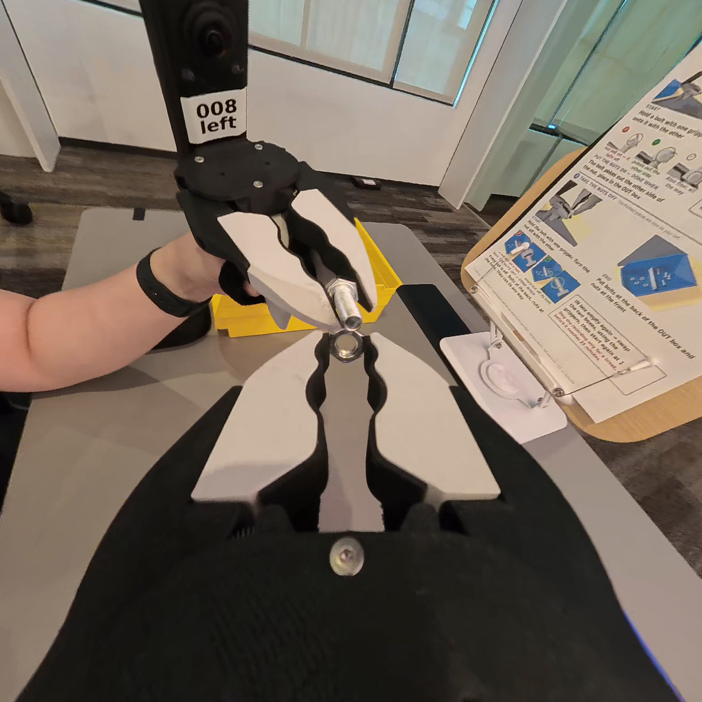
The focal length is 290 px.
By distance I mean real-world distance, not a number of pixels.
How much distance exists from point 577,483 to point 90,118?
10.356ft

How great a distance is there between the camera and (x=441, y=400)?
0.294 feet

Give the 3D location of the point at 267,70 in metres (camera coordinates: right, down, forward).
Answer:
(-0.604, -2.031, 2.129)

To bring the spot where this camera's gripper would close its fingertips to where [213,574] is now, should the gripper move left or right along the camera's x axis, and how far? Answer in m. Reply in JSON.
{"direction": "left", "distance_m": 0.021}

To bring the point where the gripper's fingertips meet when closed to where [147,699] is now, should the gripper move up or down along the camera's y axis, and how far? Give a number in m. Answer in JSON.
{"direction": "down", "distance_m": 0.050}

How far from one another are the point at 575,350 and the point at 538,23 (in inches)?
133.45

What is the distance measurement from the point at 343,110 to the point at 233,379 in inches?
114.88

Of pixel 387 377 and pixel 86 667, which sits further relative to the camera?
pixel 387 377

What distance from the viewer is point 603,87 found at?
3.28 metres

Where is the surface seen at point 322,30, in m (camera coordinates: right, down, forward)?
(-0.205, -2.324, 2.133)

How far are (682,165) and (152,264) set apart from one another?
21.39 inches

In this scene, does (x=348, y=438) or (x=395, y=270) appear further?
(x=395, y=270)

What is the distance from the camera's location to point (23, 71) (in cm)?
168.2

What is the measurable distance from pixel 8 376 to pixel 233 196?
340 mm

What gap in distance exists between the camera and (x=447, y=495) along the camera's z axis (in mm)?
64

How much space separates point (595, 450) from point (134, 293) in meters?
1.91

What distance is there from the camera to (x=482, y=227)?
3.07 metres

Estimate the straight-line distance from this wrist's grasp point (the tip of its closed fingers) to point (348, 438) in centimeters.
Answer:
28.9

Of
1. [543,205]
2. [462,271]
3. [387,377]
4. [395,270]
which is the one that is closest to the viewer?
[387,377]

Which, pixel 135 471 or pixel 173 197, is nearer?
pixel 135 471

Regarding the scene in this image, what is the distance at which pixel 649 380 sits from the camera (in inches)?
12.29

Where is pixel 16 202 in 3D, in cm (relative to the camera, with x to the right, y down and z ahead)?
(-162.1, -71.9, 142.8)

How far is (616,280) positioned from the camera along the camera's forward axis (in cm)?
34.3

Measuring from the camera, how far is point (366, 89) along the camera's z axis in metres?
2.43

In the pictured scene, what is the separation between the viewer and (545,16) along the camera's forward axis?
2231 mm

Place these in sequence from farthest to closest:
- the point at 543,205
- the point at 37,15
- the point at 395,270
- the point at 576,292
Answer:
the point at 37,15, the point at 395,270, the point at 543,205, the point at 576,292

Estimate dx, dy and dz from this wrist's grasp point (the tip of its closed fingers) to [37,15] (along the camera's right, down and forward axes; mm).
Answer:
(-1729, -1844, 1479)
